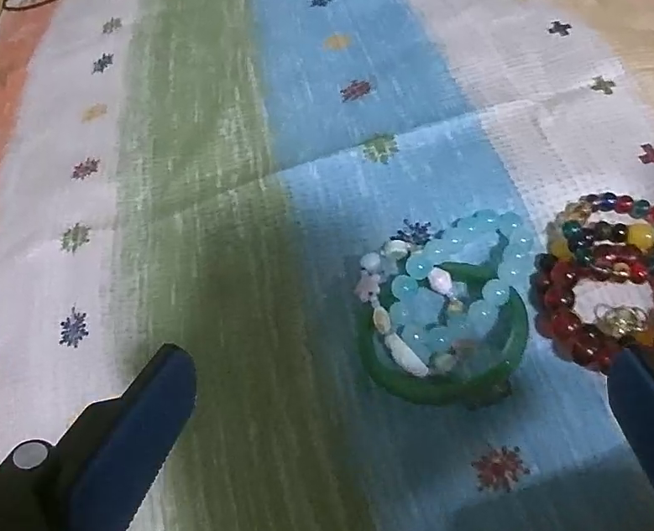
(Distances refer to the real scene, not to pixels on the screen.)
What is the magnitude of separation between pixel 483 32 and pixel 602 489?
0.927ft

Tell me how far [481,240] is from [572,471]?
0.12 meters

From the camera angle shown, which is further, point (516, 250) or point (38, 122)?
point (38, 122)

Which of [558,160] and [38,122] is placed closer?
[558,160]

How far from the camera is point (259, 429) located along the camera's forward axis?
21.3 centimetres

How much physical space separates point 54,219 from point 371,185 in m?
0.20

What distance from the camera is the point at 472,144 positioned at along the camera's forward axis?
0.27 metres

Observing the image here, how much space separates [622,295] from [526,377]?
60 mm

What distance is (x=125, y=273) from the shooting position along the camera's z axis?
0.27 m

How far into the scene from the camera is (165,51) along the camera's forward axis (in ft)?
1.19

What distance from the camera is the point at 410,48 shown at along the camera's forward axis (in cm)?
31.2

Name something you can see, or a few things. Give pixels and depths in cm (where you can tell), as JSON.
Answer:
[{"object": "striped cloth", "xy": [311, 33], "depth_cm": 34.0}, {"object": "green bangle", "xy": [445, 377]}]

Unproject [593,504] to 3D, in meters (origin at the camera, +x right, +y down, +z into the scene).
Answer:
(0.102, 0.100, 0.171)

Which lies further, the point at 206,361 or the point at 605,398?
the point at 206,361

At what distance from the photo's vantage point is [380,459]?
0.20 m

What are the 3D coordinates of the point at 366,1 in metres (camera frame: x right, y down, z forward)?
(0.025, -0.195, 0.347)

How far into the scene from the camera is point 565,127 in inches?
10.07

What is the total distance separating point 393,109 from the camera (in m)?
0.29
